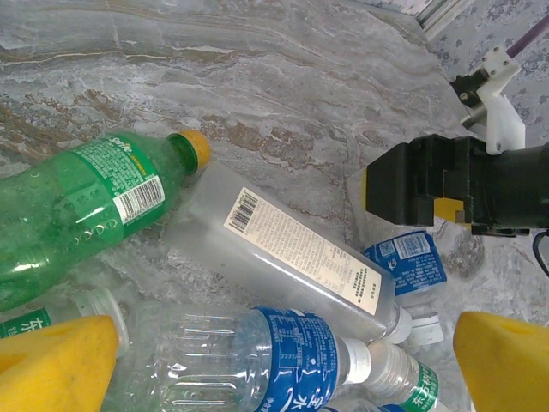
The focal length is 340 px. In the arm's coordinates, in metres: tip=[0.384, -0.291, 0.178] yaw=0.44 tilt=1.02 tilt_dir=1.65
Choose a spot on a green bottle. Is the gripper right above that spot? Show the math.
Green bottle: at (73, 215)
Spot straight below the gripper: (185, 353)
Error right in the image ≈ -0.066 m
Error up in the image ≈ 0.061 m
Image right, in the arm's axes = (cos(yaw), sin(yaw)) = (cos(0.44), sin(0.44)) = (0.905, 0.426)
Image up, in the arm's axes = (-sin(yaw), cos(yaw)) = (-0.426, 0.905)
Move = error right · image right + error up · image up = -0.066 · (0.905, 0.426) + 0.061 · (-0.426, 0.905) = (-0.086, 0.027) m
Target = tip + move = (0.384, -0.291) + (-0.086, 0.027) = (0.298, -0.264) m
Length of the move = √((-0.086)² + 0.027²) = 0.090 m
Lined up (within 0.02 m)? 0.090 ≥ 0.02, so no
